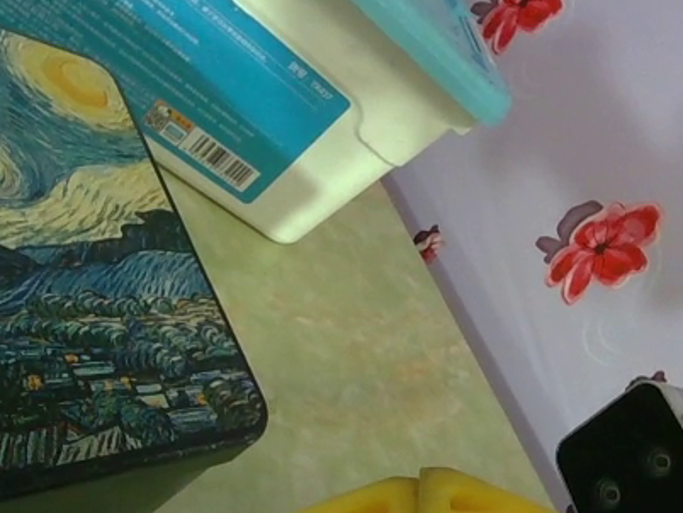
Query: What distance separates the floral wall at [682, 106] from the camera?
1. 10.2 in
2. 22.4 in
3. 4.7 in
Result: 2.
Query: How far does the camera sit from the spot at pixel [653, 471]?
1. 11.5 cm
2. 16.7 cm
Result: 2.
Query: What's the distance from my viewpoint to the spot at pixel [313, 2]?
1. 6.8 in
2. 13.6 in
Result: 2.
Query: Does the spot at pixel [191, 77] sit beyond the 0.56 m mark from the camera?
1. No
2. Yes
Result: 1.
